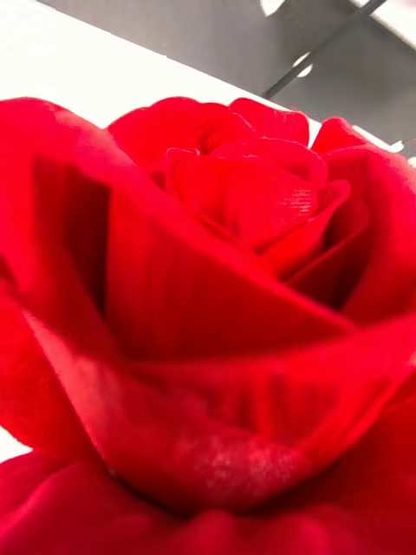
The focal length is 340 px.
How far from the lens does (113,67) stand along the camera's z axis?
0.268m

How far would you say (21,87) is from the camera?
229 mm

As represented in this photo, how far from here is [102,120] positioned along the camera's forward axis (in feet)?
0.844

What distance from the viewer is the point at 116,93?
266mm

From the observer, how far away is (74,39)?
25.4 centimetres

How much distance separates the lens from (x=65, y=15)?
0.832 feet

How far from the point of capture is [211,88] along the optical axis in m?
0.318

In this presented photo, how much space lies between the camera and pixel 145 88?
0.921 feet

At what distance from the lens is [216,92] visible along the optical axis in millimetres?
320
